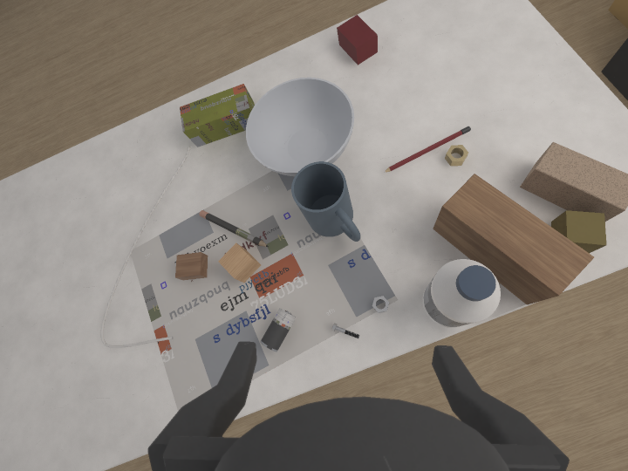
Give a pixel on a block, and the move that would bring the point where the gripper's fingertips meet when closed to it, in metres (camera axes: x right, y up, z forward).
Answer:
(510, 242), offset (0.196, 0.039, 0.225)

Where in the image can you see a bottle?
(461, 294)

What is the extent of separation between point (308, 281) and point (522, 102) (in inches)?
15.88

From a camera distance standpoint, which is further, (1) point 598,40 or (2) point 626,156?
(1) point 598,40

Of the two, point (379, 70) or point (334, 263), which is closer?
point (334, 263)

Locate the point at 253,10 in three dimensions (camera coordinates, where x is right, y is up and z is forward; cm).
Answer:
(-32.2, 119.5, 179.6)

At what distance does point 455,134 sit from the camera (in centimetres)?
48.7

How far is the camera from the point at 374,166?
1.657 ft

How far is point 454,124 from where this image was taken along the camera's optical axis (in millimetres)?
500

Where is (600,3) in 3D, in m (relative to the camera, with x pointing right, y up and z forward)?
(1.191, 0.966, 1.404)

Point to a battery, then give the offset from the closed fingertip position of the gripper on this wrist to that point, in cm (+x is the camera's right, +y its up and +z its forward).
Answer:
[277,330], offset (-5.8, -7.5, 30.1)

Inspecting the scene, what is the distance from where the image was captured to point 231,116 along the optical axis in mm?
534

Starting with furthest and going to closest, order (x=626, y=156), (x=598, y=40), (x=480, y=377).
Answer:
(x=598, y=40) → (x=480, y=377) → (x=626, y=156)

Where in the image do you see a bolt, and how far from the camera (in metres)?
[344, 331], 0.433 metres

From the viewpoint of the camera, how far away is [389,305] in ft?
1.442

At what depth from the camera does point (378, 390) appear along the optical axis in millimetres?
1125

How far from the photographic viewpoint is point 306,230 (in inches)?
19.44

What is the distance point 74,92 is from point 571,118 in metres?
2.291

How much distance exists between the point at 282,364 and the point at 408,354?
2.684ft

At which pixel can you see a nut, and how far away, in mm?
(380,310), 429 mm

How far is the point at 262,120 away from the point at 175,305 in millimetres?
308

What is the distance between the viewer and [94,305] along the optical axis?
0.526m

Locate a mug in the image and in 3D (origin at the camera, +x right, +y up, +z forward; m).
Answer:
[322, 194], at (0.012, 0.060, 0.493)
